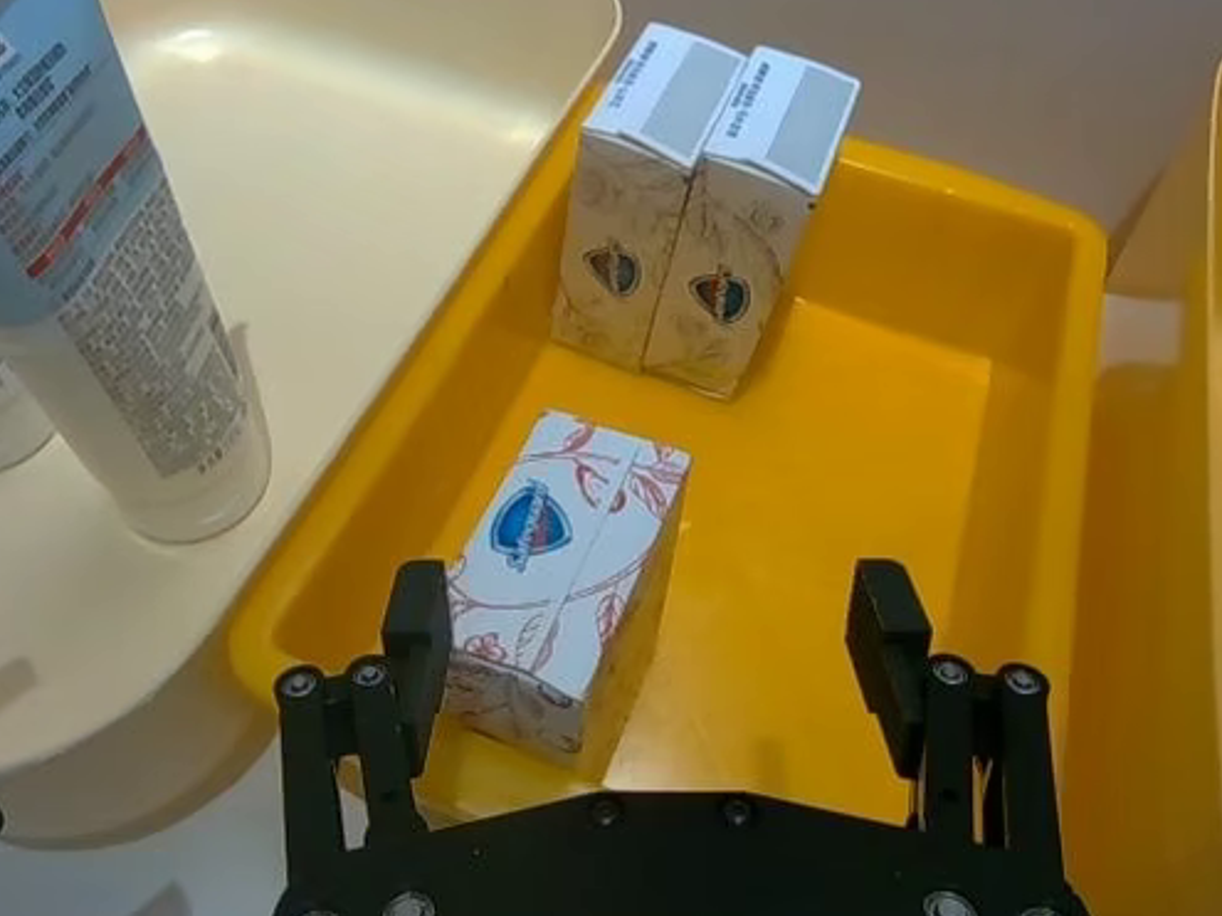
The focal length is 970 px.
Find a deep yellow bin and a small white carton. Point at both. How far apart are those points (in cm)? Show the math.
Deep yellow bin: pixel (909, 420), depth ≈ 34.9 cm
Small white carton: pixel (645, 132), depth ≈ 27.7 cm
Gap across the image ≈ 13.0 cm
Depth gap = 34.9 − 27.7 = 7.2 cm
Total distance = √(gap across the image² + depth gap²) = √(13.0² + 7.2²) = 14.9 cm
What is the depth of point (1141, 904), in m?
0.178
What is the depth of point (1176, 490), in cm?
21.5
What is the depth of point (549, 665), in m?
0.179
